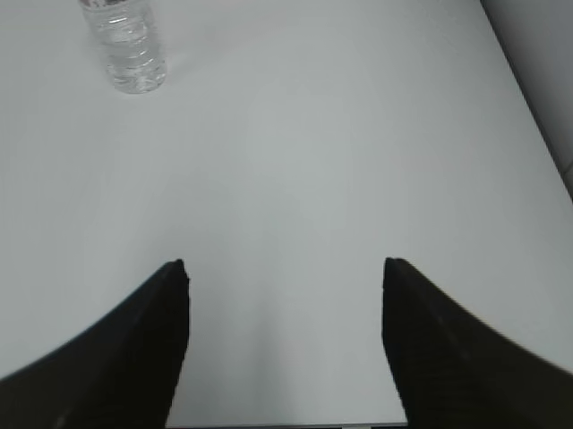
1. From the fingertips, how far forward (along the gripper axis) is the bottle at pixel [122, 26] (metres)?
around 0.348 m
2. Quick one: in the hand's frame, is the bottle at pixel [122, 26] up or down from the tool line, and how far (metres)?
up 0.048 m
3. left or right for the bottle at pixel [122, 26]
left
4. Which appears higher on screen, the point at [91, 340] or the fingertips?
the fingertips
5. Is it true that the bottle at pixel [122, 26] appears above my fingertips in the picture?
yes
